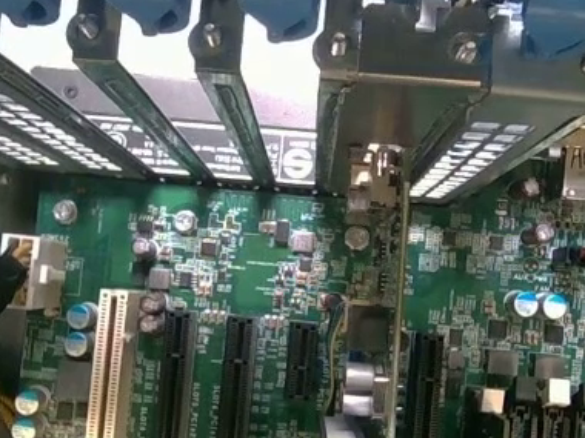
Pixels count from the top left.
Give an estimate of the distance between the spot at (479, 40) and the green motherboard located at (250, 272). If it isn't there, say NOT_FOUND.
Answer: 12.5 cm.
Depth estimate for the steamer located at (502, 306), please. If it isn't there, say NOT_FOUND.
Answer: NOT_FOUND
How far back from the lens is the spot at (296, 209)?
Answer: 20.8 cm.
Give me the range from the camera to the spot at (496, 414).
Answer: 17.7 cm.
